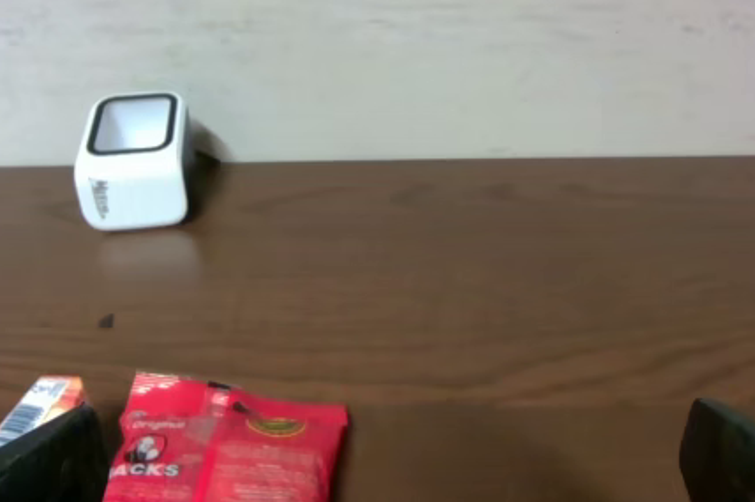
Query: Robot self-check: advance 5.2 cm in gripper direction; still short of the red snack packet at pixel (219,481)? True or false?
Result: True
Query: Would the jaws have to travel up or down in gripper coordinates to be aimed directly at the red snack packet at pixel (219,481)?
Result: Down
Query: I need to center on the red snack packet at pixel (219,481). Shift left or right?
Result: Left
